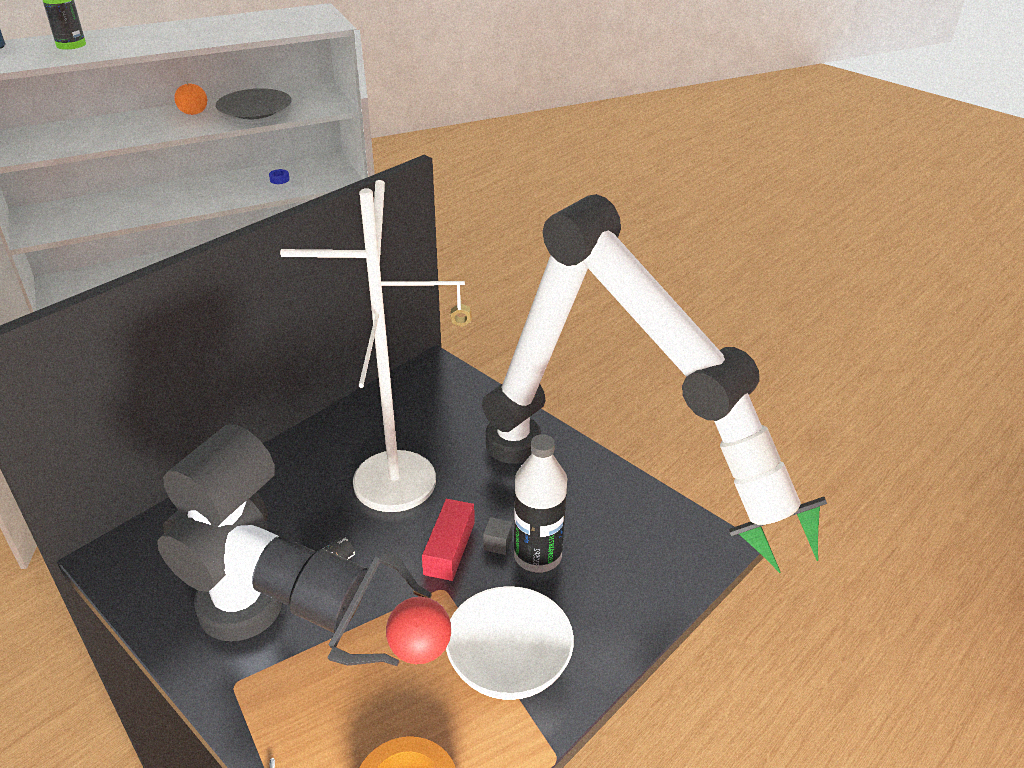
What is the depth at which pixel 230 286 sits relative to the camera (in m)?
1.26

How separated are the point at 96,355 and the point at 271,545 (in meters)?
0.38

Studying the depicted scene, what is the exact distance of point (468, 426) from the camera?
4.868ft

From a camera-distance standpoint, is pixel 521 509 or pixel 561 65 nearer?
pixel 521 509

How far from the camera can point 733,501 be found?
237.1 centimetres

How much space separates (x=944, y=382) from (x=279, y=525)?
2237 millimetres

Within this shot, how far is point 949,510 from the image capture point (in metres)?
2.35

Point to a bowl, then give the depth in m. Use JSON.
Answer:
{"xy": [509, 642], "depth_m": 1.151}

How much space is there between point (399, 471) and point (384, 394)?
0.17 metres

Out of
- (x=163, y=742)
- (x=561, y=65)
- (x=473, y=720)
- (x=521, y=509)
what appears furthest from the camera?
(x=561, y=65)

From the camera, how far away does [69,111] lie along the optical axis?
87.34 inches

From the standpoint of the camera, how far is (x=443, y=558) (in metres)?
1.21

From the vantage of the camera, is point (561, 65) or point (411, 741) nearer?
point (411, 741)

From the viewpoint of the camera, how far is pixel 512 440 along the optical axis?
140.4 centimetres

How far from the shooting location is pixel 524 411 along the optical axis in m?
1.36

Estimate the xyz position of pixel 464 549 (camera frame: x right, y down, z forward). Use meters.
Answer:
(-0.067, 0.235, 1.276)

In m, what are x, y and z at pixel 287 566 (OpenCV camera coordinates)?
(-0.246, 0.200, 0.985)

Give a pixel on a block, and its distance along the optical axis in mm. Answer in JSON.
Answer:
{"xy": [448, 539], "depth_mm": 1236}

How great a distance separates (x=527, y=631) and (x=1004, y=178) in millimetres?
3670
